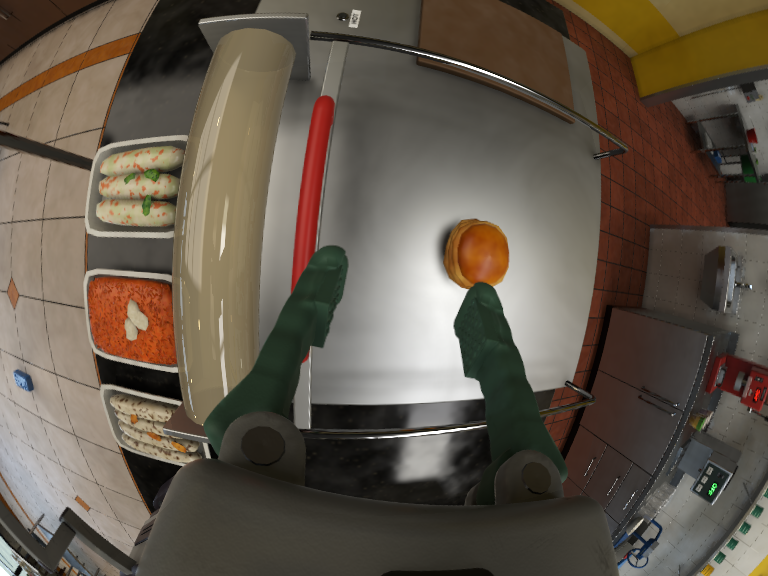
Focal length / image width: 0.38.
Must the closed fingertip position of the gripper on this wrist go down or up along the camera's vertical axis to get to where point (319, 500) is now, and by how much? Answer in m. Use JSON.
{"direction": "down", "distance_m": 0.030}

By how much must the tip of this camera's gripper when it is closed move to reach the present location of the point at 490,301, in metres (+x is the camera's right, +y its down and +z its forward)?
(0.037, 0.004, -0.014)

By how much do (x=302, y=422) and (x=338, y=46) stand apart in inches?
13.51

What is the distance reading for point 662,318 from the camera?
122.0 centimetres

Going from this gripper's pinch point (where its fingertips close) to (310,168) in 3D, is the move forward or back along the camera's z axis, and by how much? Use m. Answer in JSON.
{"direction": "forward", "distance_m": 0.030}

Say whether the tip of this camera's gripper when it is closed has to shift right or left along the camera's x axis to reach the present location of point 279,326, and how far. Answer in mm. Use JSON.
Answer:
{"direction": "left", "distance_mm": 42}

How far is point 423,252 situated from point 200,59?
0.435 metres

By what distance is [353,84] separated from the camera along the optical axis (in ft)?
0.894

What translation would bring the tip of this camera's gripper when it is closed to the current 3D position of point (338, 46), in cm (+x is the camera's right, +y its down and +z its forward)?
(-5.0, -21.8, 5.8)

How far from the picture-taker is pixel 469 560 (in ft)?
0.094

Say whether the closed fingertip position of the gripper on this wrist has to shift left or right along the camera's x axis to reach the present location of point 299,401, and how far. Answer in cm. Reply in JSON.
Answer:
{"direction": "left", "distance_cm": 8.4}

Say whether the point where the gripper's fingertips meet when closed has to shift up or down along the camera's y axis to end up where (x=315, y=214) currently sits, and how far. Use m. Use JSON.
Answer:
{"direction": "up", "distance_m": 0.048}

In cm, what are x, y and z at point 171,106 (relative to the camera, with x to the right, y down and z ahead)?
(-30.2, -25.8, 27.6)

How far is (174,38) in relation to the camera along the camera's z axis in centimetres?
24.8

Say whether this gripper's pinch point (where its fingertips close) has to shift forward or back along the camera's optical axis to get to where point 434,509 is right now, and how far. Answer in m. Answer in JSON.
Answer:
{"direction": "back", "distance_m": 0.097}

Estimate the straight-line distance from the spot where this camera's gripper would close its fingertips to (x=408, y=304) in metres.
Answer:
0.190

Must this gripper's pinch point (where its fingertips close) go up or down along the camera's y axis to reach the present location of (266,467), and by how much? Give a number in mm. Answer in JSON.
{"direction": "down", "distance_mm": 33}

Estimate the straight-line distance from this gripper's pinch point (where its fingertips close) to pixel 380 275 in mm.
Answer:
178

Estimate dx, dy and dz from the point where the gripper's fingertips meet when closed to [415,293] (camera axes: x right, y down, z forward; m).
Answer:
(0.026, 0.004, 0.188)
